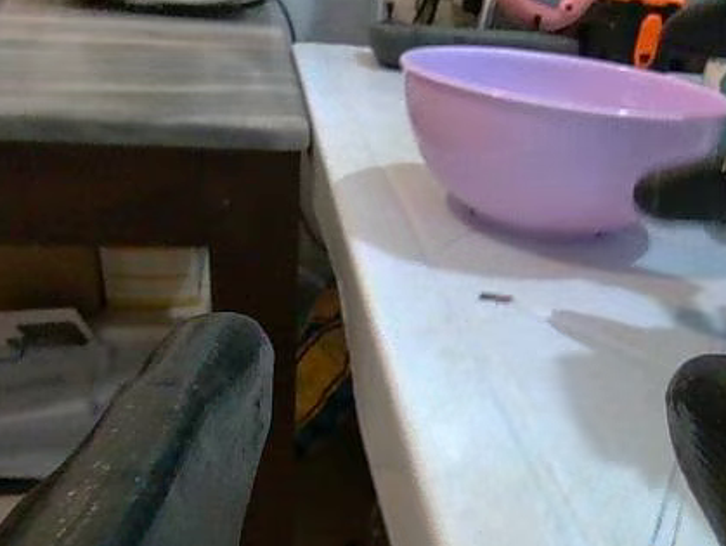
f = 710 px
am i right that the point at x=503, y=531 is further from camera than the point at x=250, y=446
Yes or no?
yes
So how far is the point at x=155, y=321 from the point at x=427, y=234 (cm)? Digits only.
80.2
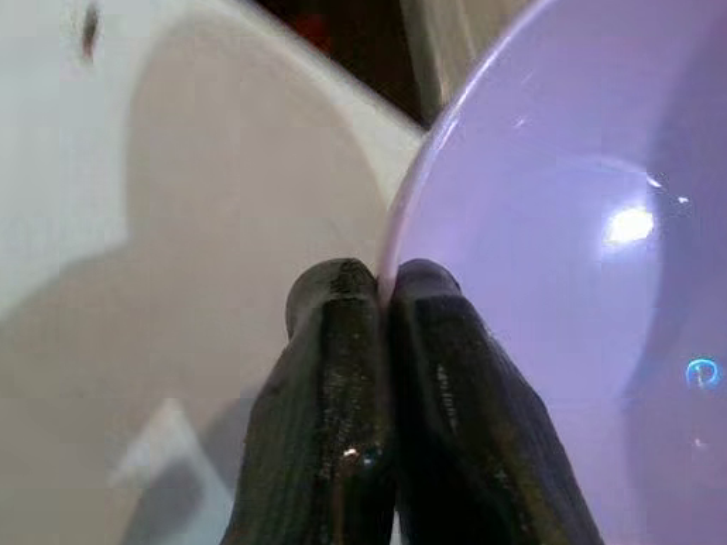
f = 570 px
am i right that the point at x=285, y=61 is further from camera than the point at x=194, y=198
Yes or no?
yes
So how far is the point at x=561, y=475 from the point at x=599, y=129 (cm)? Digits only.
9.5
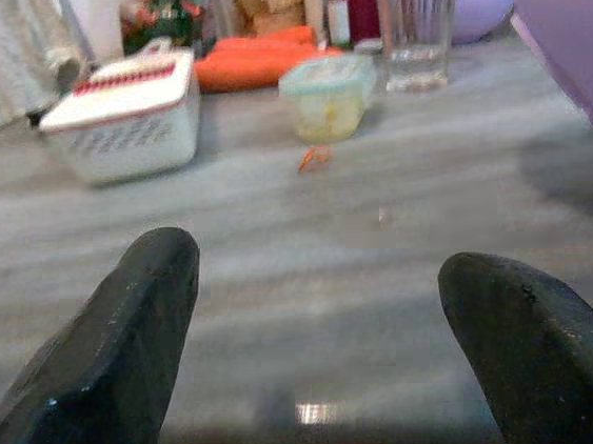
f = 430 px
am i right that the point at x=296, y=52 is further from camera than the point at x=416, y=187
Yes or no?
yes
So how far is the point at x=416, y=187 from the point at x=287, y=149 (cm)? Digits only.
11.7
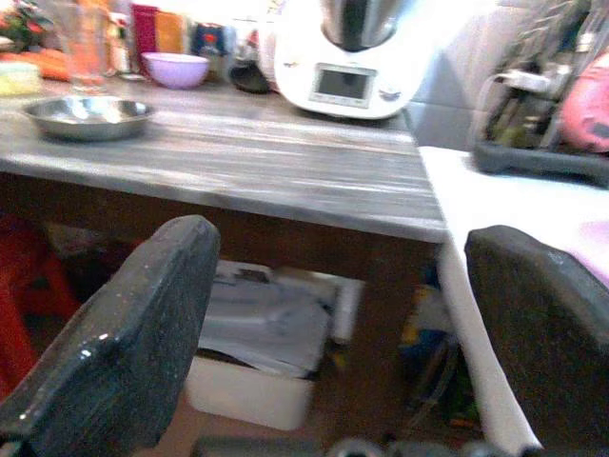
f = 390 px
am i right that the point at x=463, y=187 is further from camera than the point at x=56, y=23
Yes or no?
no
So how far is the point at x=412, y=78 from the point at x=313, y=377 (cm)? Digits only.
62.3
